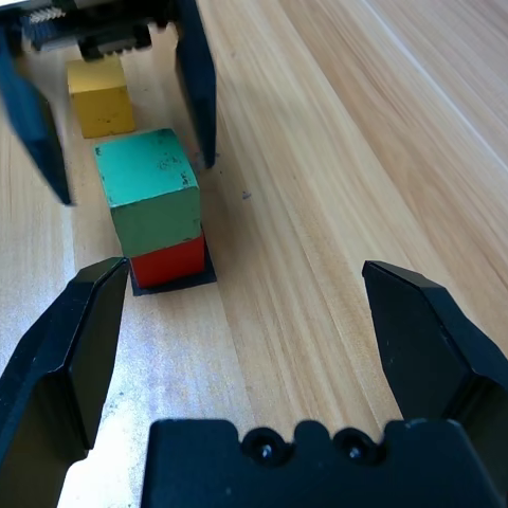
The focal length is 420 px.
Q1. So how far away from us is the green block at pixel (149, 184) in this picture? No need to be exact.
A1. Maybe 18 centimetres.

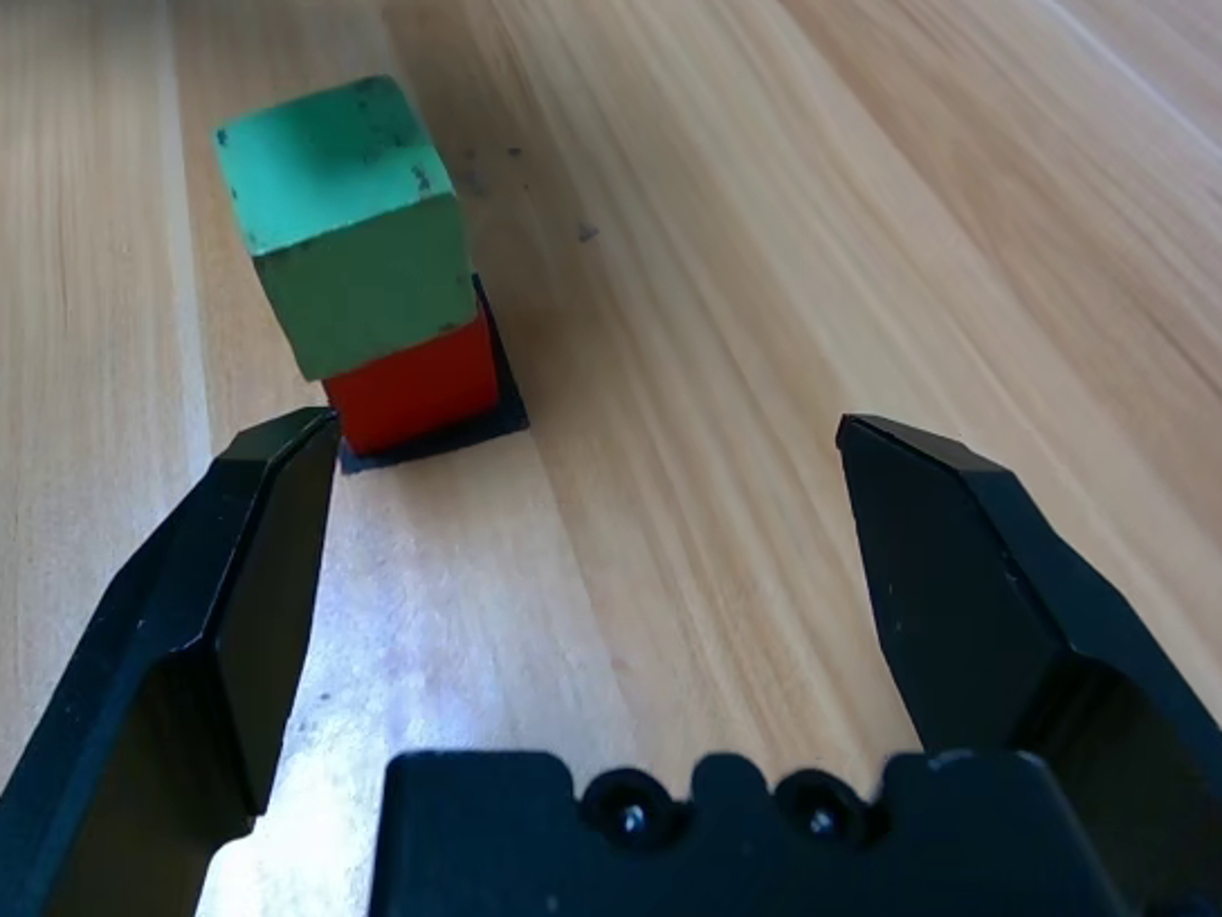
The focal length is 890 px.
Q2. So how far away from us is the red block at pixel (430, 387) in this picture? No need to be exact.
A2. Maybe 21 centimetres.

